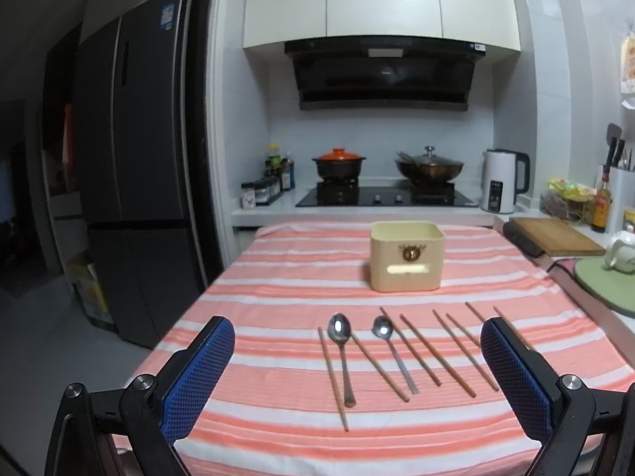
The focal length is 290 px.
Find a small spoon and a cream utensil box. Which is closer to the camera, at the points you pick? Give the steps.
Small spoon: at (339, 329), depth ≈ 50.1 cm
Cream utensil box: at (405, 250), depth ≈ 61.5 cm
Compare the depths: 50.1 < 61.5
Answer: small spoon
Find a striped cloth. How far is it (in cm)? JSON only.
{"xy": [268, 436], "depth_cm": 29.5}
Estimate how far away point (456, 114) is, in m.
1.49
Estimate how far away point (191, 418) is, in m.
0.07
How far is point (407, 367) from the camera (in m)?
0.42
